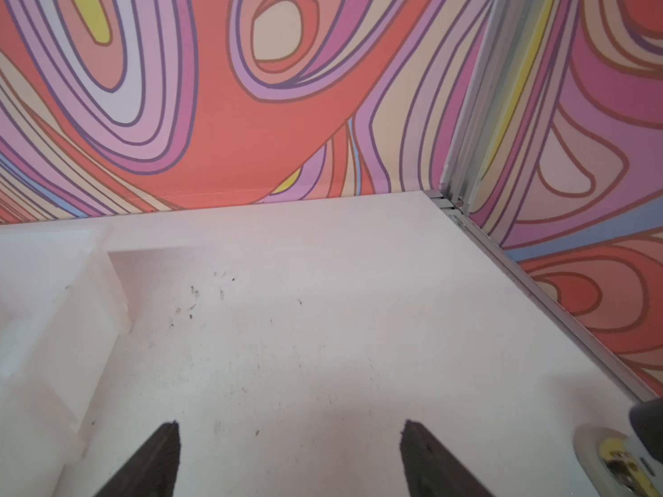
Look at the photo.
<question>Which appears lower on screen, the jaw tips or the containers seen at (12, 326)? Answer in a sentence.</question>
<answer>In the picture, the jaw tips appear lower than the containers seen at (12, 326).</answer>
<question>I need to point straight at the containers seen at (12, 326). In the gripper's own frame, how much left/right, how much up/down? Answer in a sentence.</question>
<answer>In gripper coordinates, pointing the fingers straight at the containers seen at (12, 326) calls for a shift of 22.5 cm to the left and 6.6 cm down.</answer>
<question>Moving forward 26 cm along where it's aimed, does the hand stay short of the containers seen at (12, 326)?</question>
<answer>no</answer>
